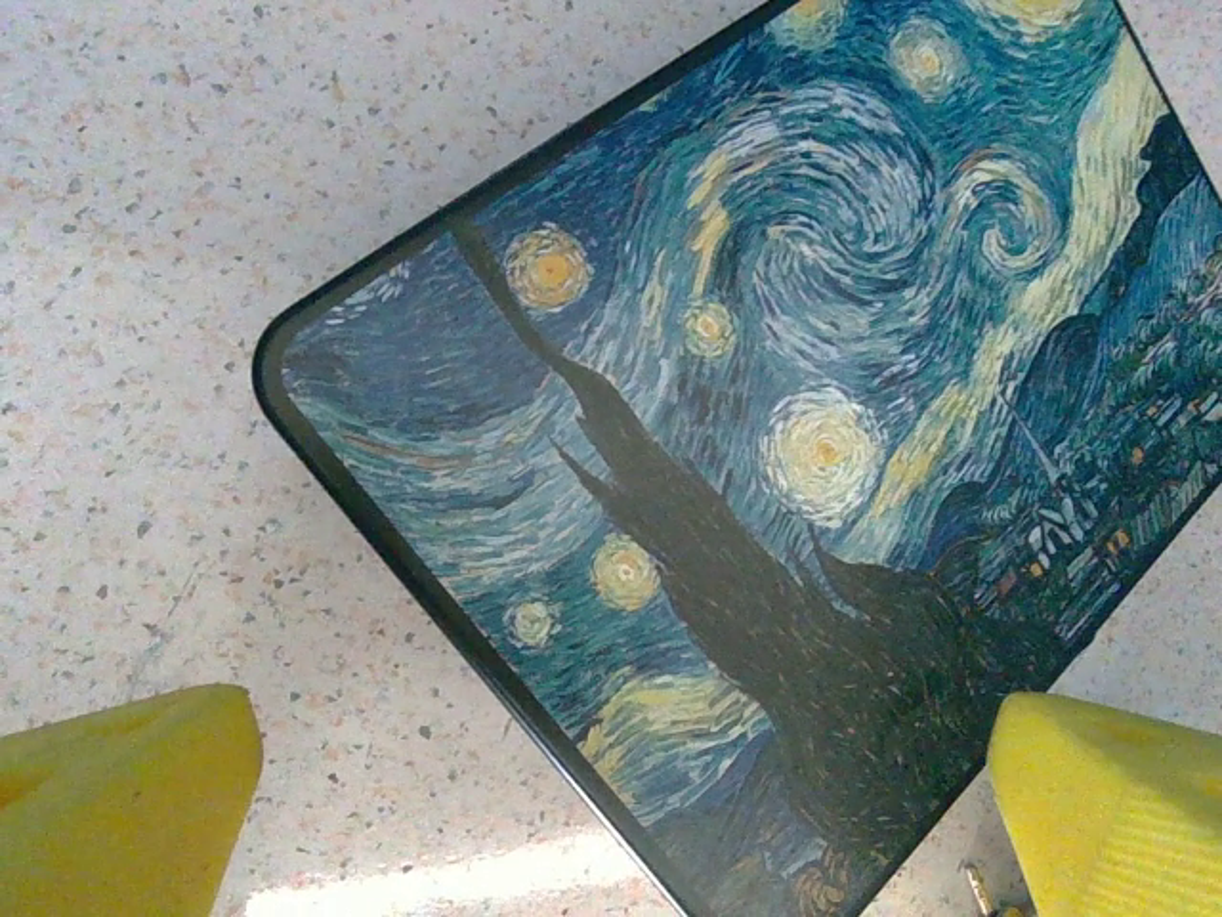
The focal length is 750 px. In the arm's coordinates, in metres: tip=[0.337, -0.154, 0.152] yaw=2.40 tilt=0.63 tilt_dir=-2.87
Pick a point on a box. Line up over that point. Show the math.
Box: pixel (764, 421)
Going straight down, the gripper lands at: (519, 647)
Error right in the picture ≈ 0.054 m
Error up in the picture ≈ 0.046 m
Picture right, in the arm's axes = (cos(yaw), sin(yaw)) = (cos(2.40), sin(2.40)) = (-0.737, 0.675)
Picture up, in the arm's axes = (-sin(yaw), cos(yaw)) = (-0.675, -0.737)
Move = error right × picture right + error up × picture up = 0.054 × (-0.737, 0.675) + 0.046 × (-0.675, -0.737) = (-0.071, 0.003) m
Target = tip + move = (0.337, -0.154) + (-0.071, 0.003) = (0.266, -0.151) m
Length of the move = √((-0.071)² + 0.003²) = 0.071 m
Already lined up (within 0.02 m)? 0.071 ≥ 0.02, so no
